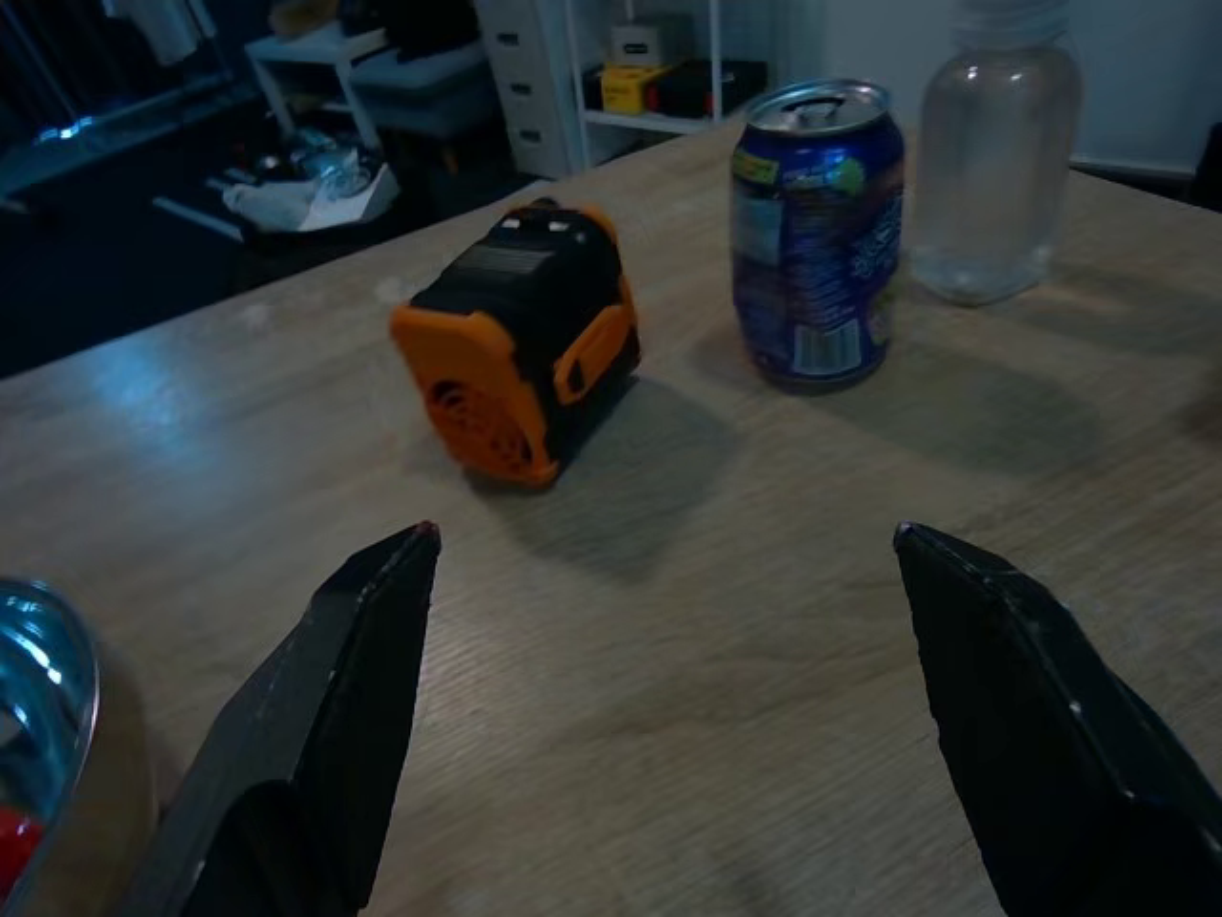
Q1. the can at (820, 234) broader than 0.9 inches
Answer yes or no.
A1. Yes

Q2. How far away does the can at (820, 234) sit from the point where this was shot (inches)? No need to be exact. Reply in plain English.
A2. About 10 inches.

